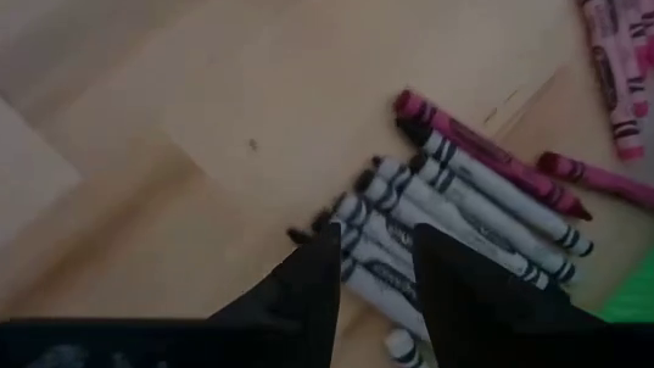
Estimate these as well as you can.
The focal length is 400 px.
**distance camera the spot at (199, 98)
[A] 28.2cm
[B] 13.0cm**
B

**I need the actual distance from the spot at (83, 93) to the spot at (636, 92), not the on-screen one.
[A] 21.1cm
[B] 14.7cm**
A

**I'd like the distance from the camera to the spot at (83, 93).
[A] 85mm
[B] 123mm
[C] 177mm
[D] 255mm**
B

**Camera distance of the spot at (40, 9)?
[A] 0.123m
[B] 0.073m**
A

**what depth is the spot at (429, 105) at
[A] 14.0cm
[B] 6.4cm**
A

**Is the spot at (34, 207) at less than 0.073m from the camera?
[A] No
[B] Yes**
A

